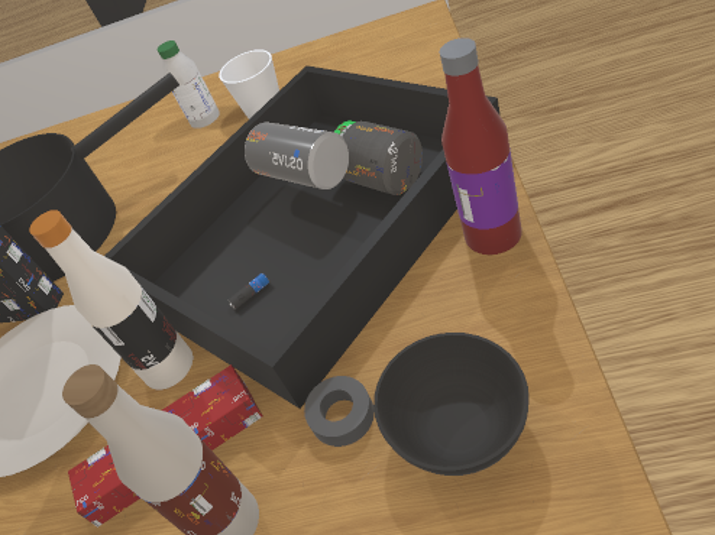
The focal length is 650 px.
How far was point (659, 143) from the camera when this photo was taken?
172.0cm

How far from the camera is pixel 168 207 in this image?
31.09 inches

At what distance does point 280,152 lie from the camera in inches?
29.46

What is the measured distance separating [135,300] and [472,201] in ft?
1.115

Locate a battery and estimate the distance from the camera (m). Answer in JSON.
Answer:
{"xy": [248, 291], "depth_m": 0.737}

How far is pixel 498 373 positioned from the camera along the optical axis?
1.890 feet

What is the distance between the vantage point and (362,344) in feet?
2.183

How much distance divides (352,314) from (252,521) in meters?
0.210

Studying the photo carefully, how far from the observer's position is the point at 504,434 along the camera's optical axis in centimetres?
55.4

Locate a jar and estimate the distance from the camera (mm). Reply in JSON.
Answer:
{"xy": [381, 156], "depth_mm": 740}

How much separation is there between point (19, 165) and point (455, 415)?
0.749 meters

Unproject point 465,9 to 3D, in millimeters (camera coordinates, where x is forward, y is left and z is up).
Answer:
(2424, -399, 961)

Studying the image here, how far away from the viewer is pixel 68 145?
906mm

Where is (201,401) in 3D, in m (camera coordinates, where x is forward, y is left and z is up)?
(0.627, 0.150, -0.129)

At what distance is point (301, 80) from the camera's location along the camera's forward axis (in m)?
0.897

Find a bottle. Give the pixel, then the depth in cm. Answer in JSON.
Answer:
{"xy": [190, 86], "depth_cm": 97.3}
